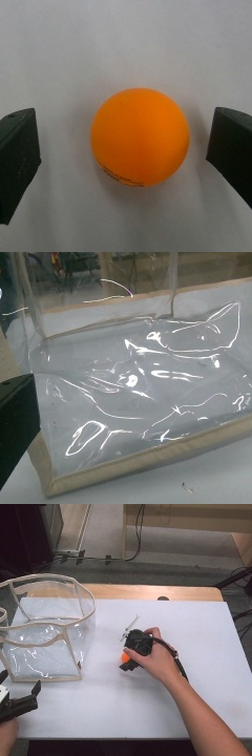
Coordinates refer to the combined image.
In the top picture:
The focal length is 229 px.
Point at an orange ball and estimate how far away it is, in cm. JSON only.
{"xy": [140, 138], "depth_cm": 7.9}
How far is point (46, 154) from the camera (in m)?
0.119
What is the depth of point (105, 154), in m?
0.084
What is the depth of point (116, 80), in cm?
11.8
